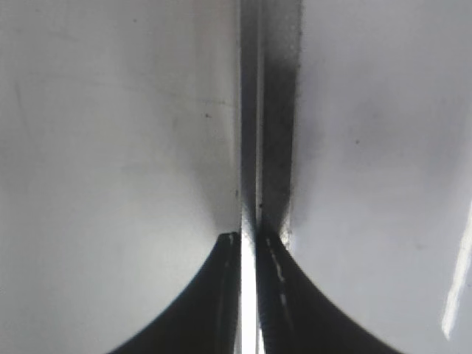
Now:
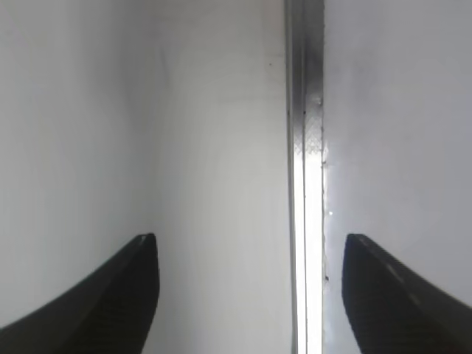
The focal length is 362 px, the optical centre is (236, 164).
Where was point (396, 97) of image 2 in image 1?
[411, 175]
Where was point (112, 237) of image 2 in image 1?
out of view
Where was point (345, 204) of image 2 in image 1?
hidden
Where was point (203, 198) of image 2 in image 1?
[94, 312]
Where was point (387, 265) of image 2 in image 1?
on the gripper
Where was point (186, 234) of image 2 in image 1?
out of view
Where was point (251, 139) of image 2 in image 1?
[170, 227]
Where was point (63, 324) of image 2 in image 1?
on the gripper
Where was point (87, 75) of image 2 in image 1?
out of view
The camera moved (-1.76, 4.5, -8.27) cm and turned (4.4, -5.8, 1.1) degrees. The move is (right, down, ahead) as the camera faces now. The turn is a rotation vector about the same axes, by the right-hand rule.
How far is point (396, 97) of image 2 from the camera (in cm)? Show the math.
In image 1: (411, 175)
Lens distortion: small
With the camera's turn undone = (411, 175) rotated by (-4.4, 5.8, -1.1) degrees = (460, 200)
Parallax in y = 200 - 97 = 103 px
Pixels from centre = 200 - 164 = 36 px
Depth = (focal length × move down - pixels from centre × move ahead) / parallax = (362 × 4.5 - 36 × (-8.27)) / 103 = (1629 - (-297.72)) / 103 = 1926.72 / 103 = 18.7 cm
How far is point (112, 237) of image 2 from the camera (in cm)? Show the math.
In image 1: out of view, so can't triangulate
Depth ≈ 23.0 cm
